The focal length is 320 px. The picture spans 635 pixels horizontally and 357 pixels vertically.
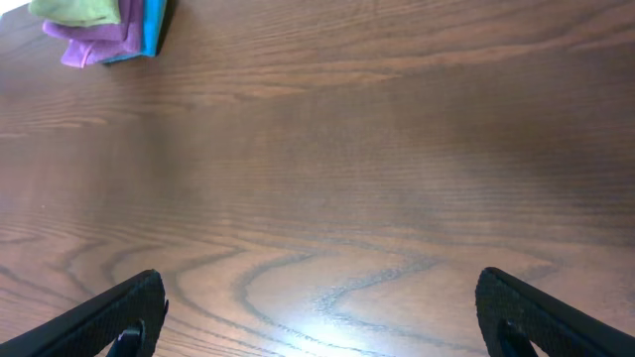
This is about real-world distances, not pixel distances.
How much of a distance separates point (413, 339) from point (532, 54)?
0.880ft

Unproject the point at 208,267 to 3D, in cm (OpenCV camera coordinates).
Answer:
(-11.7, 10.0, 35.7)

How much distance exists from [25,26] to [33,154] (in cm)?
36.1

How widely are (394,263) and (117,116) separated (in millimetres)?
459

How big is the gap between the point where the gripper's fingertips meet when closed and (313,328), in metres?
0.227

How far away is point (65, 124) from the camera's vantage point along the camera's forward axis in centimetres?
54.1

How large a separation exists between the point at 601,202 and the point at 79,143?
0.653 meters

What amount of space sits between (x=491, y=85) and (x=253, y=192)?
25.9 cm

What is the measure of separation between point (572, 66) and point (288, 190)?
0.278 meters

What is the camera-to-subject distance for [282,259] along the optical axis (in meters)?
0.325

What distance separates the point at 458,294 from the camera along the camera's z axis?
0.258 metres

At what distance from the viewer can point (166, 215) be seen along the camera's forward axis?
401 millimetres

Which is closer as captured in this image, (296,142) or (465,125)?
(465,125)

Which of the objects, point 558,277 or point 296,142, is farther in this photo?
point 296,142

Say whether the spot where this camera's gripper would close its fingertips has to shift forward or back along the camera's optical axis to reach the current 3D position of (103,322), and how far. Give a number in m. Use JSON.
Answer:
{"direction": "back", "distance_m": 0.023}

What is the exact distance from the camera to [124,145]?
466 millimetres

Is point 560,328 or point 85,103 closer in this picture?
point 560,328

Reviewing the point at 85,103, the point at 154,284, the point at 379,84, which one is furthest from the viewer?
the point at 85,103

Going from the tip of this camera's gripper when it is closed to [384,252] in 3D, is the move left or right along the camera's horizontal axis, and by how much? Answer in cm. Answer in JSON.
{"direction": "right", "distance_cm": 6.3}

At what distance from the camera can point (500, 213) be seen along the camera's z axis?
0.261 metres

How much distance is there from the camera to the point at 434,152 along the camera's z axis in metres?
0.295

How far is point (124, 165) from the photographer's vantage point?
455 mm

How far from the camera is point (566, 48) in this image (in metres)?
0.274

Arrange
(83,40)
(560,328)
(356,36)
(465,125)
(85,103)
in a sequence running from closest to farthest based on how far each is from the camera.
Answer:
1. (560,328)
2. (465,125)
3. (356,36)
4. (83,40)
5. (85,103)

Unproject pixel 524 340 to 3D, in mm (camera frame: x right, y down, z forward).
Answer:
(50, 39, 75)

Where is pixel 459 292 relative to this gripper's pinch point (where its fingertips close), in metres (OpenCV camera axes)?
(0.117, 0.058, 0.163)

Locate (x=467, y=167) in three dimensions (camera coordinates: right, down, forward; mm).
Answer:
(134, -9, 280)
